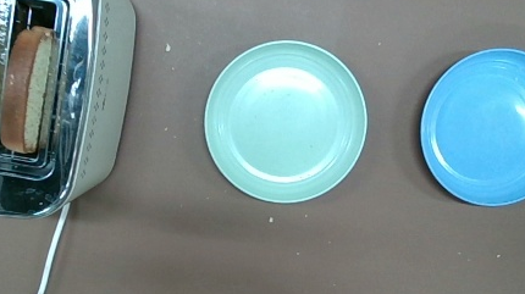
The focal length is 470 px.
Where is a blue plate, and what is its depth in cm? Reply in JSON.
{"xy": [499, 112], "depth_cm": 60.4}
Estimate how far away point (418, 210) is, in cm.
62.5
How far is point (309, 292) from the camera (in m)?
0.63
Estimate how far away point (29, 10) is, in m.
0.43
